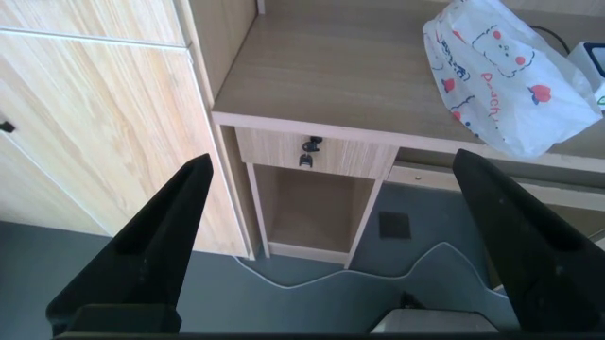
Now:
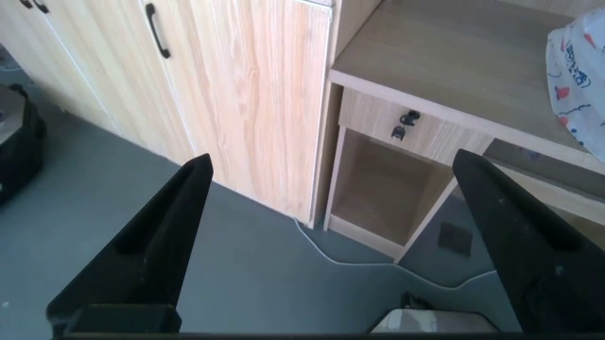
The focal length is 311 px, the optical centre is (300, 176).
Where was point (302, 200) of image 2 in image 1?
[233, 238]
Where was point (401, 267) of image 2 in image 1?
[352, 271]
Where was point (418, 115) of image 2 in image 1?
[320, 139]
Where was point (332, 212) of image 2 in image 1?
[269, 240]
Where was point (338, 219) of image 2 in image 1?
[278, 244]
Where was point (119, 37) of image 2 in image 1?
out of view
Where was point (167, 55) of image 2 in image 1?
[10, 128]
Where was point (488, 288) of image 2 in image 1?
[434, 265]
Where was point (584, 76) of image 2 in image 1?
[463, 70]
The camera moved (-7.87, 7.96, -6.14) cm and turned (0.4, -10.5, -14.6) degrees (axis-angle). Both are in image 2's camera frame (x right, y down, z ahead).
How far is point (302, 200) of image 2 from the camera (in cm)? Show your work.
Same point in image 1: (233, 238)
Lens distortion: small
Without the rotation = (233, 238) rotated by (-0.4, 10.5, 14.6) degrees = (277, 227)
Disparity in y = 227 − 200 = 27 px
Pixels from centre = 227 − 176 = 51 px
Depth = (focal length × move down − pixels from centre × move ahead) / disparity = (311 × 7.96 − 51 × (-6.14)) / 27 = (2475.56 − (-313.14)) / 27 = 2788.7 / 27 = 103.3 cm
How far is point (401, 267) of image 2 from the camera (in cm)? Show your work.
Same point in image 1: (352, 271)
Lens distortion: small
Without the rotation = (352, 271) rotated by (-0.4, 10.5, 14.6) degrees = (385, 295)
Disparity in y = 295 − 267 = 28 px
Pixels from centre = 295 − 176 = 119 px
Depth = (focal length × move down − pixels from centre × move ahead) / disparity = (311 × 7.96 − 119 × (-6.14)) / 28 = (2475.56 − (-730.66)) / 28 = 3206.22 / 28 = 114.5 cm
